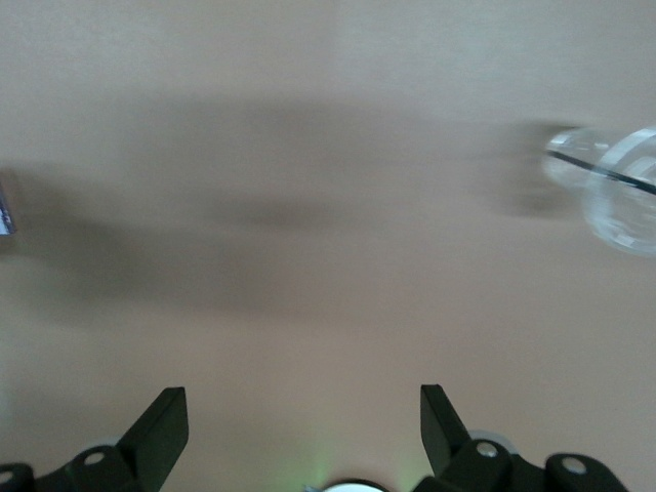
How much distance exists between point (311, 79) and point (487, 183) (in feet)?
0.720

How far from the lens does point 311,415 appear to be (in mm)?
598

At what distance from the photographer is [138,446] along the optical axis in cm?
11.3

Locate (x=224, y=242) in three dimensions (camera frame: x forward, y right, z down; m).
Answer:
(0.500, -0.133, -0.007)

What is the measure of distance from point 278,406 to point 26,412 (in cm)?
45.6

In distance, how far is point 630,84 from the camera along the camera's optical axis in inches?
14.82

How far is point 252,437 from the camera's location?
633 millimetres

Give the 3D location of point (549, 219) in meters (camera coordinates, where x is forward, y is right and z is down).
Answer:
(0.438, 0.244, -0.031)

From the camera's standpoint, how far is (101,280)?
21.57 inches

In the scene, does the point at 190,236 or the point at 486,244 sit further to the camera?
the point at 190,236

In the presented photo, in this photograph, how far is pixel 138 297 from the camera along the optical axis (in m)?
0.552

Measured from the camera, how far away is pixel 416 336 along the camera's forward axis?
0.519 m

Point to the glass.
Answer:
(615, 191)

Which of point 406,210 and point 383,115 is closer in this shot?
point 383,115

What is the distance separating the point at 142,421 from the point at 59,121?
0.476 m

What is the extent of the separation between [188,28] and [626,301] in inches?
22.82

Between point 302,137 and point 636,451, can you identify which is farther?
point 636,451

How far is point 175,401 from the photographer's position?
0.452 feet
